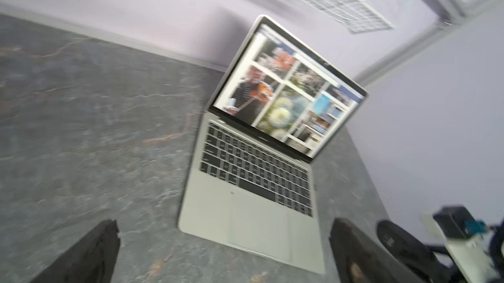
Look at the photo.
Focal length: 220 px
> After a 21 centimeters push forward along its pointing axis, is the end effector still shy of the laptop at (282, 102)?
A) No B) Yes
B) Yes
> Test item: indicate whether the laptop at (282, 102) is located left or right of the gripper.
A) right B) left
A) right
